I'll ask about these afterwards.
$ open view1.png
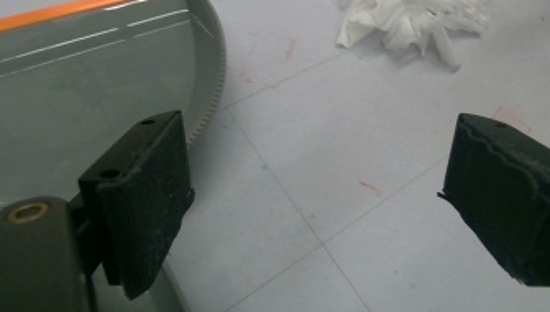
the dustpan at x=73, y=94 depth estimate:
7.7 inches
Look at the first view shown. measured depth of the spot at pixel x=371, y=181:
7.4 inches
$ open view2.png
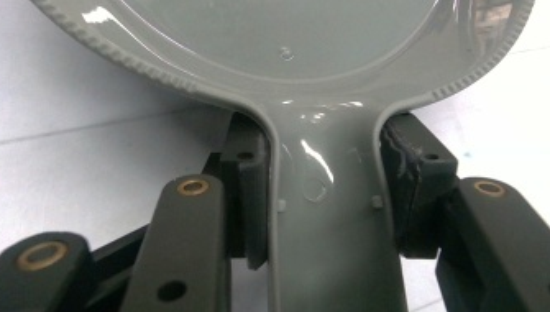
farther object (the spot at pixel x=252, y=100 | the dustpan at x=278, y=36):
the dustpan at x=278, y=36
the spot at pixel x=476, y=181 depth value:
3.1 inches
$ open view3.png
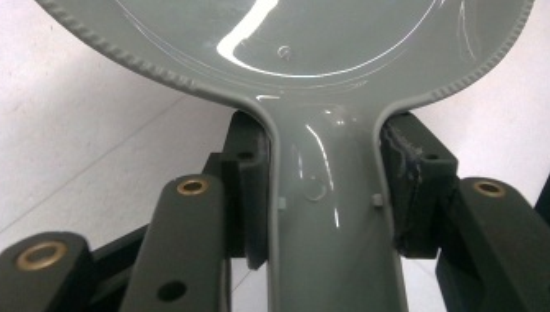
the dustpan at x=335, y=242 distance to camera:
3.6 inches
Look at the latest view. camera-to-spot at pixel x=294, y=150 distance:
4.0 inches
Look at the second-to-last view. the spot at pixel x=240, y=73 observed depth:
5.2 inches
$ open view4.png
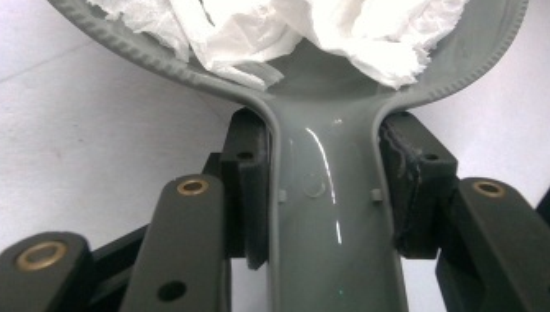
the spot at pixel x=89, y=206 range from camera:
5.4 inches
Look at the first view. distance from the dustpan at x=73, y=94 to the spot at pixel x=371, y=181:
6.5 inches
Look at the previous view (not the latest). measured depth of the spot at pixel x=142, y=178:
7.1 inches
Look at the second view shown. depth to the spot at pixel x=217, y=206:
2.9 inches
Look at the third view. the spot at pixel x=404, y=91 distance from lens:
4.5 inches
